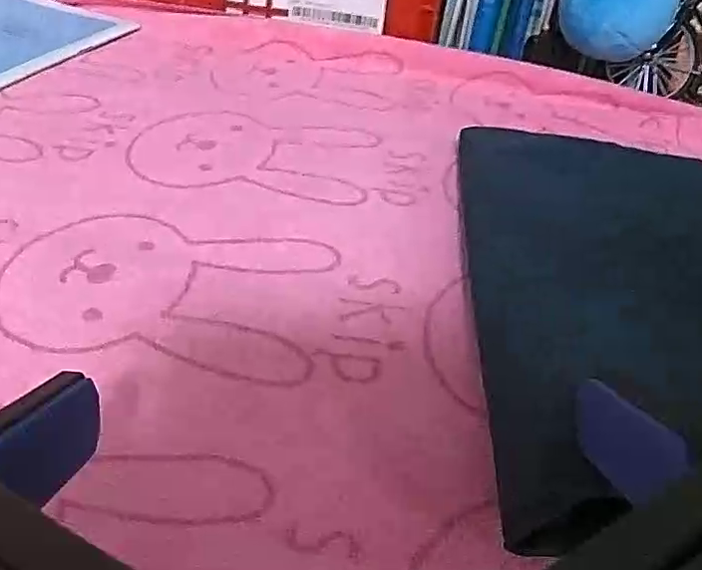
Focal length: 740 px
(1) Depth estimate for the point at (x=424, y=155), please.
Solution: 0.304 m
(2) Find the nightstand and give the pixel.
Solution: This image doesn't seem to have a nightstand in it.
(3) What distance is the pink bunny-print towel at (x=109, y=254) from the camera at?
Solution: 0.222 m
